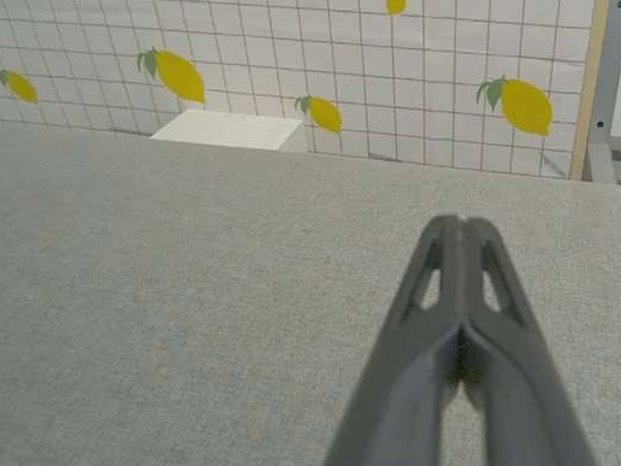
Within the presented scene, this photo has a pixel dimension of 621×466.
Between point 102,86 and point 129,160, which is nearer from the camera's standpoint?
point 129,160

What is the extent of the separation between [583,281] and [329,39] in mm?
710

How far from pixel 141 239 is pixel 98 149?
157 millimetres

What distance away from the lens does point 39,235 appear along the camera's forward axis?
0.401 meters

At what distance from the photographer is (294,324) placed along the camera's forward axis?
30.8 centimetres

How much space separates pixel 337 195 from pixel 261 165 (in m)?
0.078

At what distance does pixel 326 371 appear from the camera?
0.281 metres

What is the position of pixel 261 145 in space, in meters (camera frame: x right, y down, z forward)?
(-0.074, -0.140, 0.976)

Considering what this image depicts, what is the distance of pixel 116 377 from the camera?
29.7cm

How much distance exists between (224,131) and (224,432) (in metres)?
0.805

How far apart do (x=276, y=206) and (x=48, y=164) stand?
7.76 inches

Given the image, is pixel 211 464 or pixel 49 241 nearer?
pixel 211 464

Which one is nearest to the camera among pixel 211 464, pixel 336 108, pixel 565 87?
pixel 211 464

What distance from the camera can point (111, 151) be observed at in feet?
1.655

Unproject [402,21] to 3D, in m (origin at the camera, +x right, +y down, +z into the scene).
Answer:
(0.135, -0.316, 0.861)

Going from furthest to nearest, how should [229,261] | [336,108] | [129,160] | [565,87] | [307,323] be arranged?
[336,108] > [565,87] > [129,160] > [229,261] > [307,323]

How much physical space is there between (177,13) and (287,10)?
192 millimetres

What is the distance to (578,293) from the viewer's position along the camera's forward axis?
30.1cm

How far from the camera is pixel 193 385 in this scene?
0.286m

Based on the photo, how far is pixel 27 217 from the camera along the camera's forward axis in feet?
1.389

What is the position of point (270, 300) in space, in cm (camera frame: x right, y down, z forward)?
(-1.9, 3.5, 32.5)

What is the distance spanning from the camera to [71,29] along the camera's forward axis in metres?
1.099

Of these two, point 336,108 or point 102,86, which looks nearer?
point 336,108
